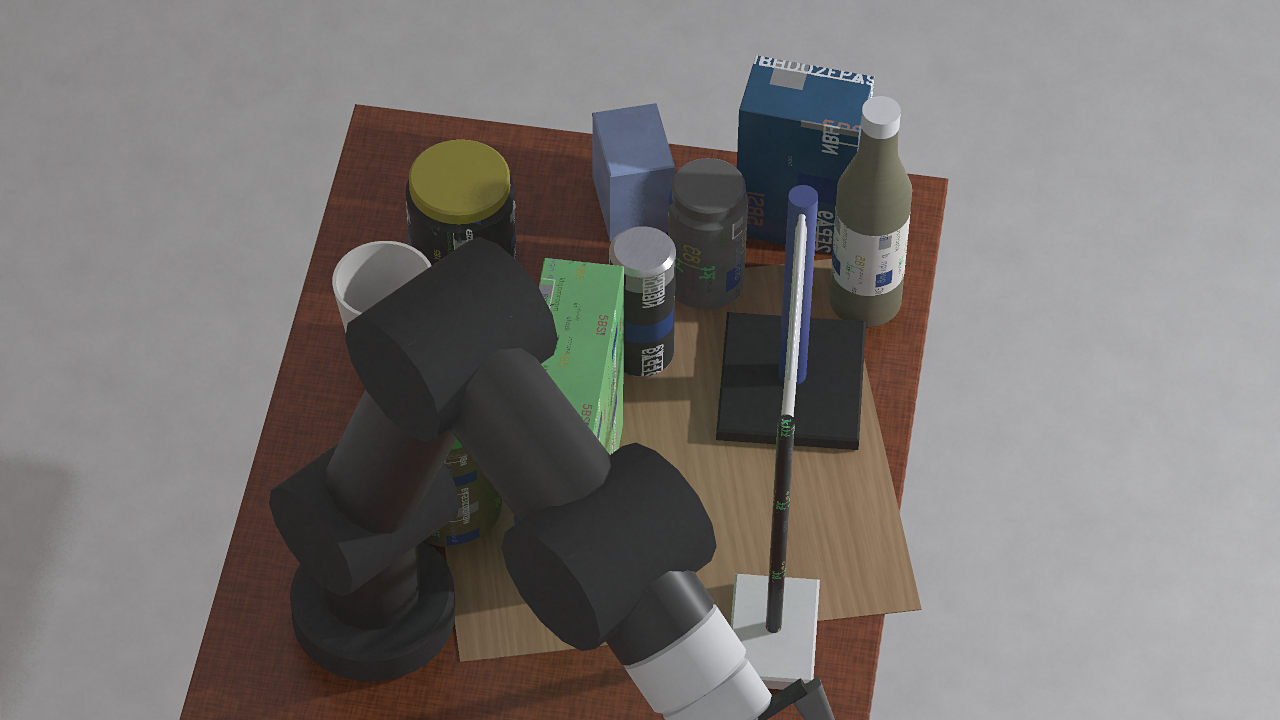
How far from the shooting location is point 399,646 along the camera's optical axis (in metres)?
2.805

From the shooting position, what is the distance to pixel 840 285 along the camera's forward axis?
9.916ft

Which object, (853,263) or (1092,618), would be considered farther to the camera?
(1092,618)

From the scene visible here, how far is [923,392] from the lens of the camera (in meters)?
3.869

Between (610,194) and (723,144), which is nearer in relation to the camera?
(610,194)

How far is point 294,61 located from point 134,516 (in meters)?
0.645

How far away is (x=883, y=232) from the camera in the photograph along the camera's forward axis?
2.955 metres

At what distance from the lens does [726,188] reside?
2973mm

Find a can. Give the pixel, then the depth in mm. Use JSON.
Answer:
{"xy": [646, 298], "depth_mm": 2930}

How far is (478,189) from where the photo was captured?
3.003m

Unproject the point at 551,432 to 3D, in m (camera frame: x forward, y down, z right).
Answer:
(2.417, 0.047, -0.058)

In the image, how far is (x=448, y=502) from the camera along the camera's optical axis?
2.740m

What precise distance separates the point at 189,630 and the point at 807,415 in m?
0.941

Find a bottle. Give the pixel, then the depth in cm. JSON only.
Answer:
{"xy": [872, 222], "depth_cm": 294.4}

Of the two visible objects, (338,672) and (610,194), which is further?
(610,194)

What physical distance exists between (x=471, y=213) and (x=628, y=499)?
0.636 m

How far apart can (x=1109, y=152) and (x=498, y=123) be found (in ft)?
3.607

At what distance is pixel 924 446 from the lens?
3825mm

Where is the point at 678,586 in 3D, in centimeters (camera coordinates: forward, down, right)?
(241.4, 14.8, 2.5)
